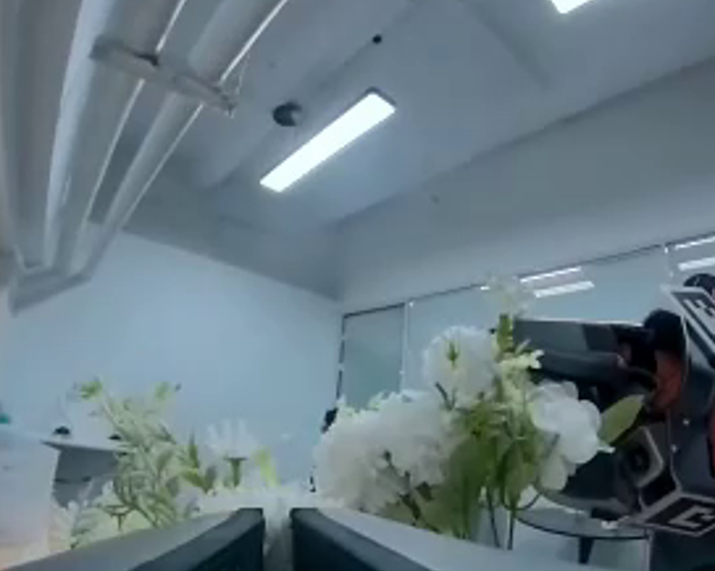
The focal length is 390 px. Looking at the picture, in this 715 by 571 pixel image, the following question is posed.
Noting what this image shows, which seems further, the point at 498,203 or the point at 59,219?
the point at 498,203

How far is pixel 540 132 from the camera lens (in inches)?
120.82

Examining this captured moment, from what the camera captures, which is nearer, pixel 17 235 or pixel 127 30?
pixel 127 30

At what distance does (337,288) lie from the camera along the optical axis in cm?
438.7

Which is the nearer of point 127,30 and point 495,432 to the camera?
point 495,432

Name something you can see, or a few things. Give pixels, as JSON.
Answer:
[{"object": "blooms", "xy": [135, 446]}]

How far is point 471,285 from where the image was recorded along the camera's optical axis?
3267 mm

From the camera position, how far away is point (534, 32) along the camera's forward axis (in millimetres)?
2138

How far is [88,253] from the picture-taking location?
2155mm

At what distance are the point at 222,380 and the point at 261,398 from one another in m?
0.421

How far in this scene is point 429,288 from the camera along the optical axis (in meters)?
3.544

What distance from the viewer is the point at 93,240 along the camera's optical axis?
1985 mm

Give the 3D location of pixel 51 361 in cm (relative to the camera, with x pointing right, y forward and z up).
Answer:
(-210.6, 219.6, -51.9)

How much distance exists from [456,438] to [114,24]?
1080 millimetres

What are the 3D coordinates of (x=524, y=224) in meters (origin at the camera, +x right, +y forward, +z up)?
(1.287, 3.058, 0.466)

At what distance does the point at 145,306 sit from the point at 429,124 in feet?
8.556

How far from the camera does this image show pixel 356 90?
2.658 m

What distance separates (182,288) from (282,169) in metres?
1.330
